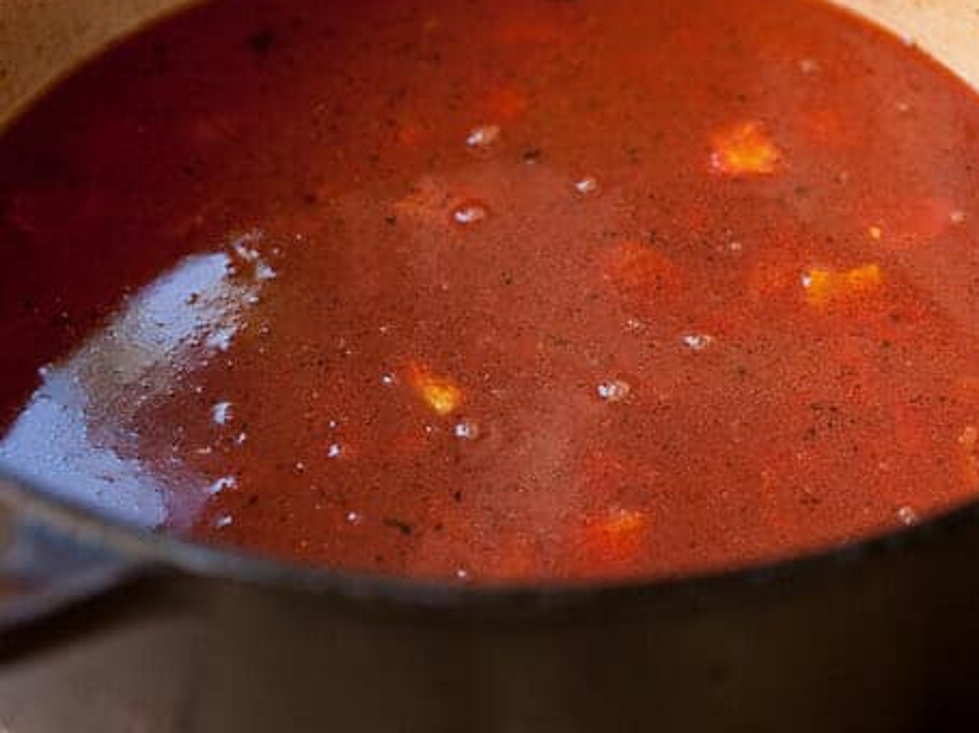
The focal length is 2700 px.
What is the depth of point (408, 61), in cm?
59.6
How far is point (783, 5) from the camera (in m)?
0.62
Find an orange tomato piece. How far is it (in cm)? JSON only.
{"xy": [839, 283], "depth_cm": 54.9}
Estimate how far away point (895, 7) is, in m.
0.62
